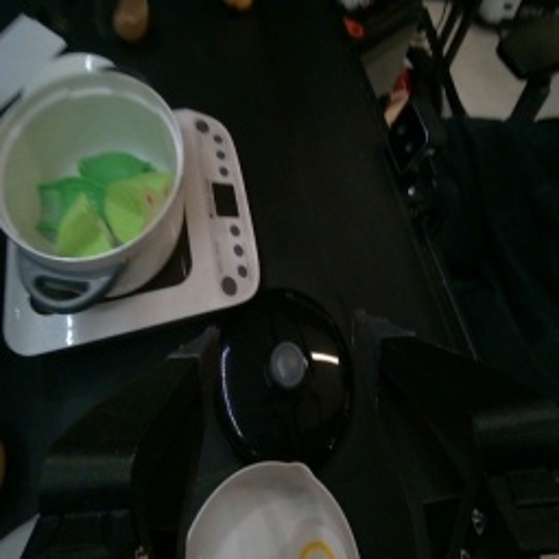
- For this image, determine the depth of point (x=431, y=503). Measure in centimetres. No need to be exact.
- 10 centimetres
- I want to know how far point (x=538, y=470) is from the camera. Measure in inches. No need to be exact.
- 3 inches
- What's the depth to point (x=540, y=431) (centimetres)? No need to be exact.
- 7 centimetres
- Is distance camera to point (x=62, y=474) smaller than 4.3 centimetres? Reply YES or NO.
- NO
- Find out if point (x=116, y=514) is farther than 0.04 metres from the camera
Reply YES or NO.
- YES
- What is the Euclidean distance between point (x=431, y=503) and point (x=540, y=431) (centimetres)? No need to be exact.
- 4 centimetres
